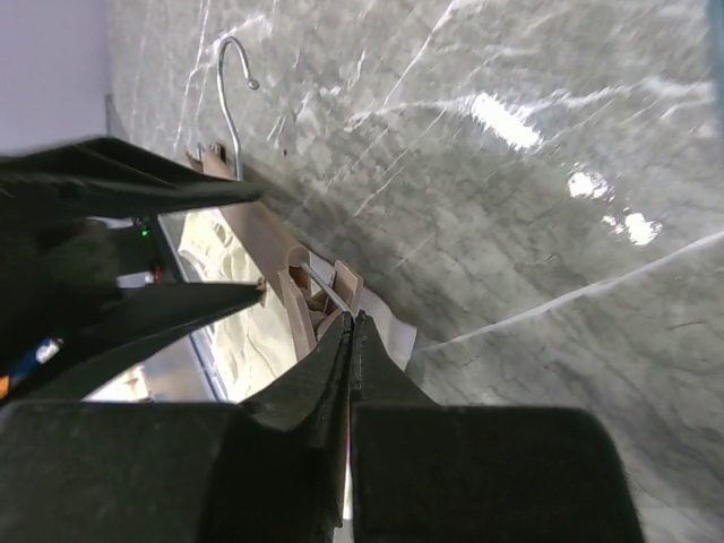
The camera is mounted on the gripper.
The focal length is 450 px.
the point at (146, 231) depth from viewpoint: 564 millimeters
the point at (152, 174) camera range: 207 millimeters
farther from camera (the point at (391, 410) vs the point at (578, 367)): the point at (578, 367)
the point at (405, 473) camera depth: 31 millimeters
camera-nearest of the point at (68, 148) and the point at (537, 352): the point at (537, 352)
